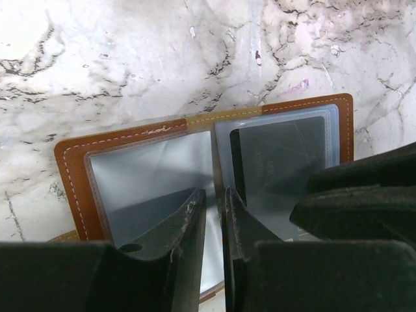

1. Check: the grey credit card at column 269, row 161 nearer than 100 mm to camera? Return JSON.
{"result": false}
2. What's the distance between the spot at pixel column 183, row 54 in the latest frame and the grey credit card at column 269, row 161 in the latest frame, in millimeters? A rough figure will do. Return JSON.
{"result_mm": 72}
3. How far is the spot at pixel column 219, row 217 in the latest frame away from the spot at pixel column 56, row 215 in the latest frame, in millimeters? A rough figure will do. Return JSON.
{"result_mm": 79}
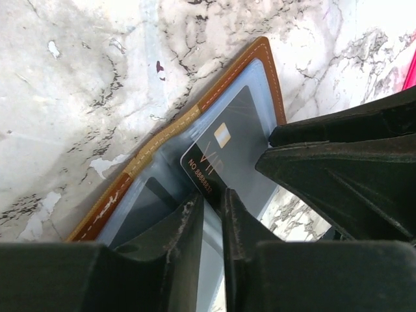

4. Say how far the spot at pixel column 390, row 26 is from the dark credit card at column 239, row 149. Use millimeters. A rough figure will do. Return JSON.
{"result_mm": 261}
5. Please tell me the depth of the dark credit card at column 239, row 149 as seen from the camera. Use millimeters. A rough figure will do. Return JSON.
{"result_mm": 155}
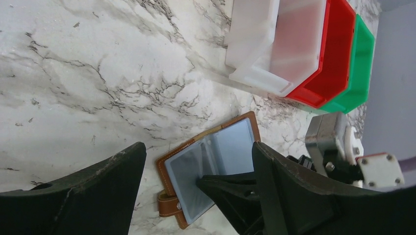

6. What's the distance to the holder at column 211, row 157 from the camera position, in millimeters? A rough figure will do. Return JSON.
{"result_mm": 287}
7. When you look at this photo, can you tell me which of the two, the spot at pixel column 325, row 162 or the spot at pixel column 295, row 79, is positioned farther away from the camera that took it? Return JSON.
{"result": "spot at pixel column 295, row 79"}
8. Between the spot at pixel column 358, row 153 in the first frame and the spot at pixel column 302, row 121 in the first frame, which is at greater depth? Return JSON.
{"result": "spot at pixel column 358, row 153 in the first frame"}
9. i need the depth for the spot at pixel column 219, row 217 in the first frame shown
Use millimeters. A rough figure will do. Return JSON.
{"result_mm": 157}
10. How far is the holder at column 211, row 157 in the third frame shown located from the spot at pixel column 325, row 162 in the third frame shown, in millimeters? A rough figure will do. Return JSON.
{"result_mm": 162}
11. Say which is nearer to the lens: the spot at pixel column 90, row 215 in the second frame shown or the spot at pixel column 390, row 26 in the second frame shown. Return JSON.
{"result": "spot at pixel column 90, row 215 in the second frame shown"}
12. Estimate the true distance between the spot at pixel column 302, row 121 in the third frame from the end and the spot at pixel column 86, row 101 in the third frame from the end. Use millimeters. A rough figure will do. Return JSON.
{"result_mm": 113}
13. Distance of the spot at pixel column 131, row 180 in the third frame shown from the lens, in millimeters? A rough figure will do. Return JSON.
{"result_mm": 119}
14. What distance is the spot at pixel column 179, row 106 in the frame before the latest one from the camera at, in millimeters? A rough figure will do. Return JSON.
{"result_mm": 131}
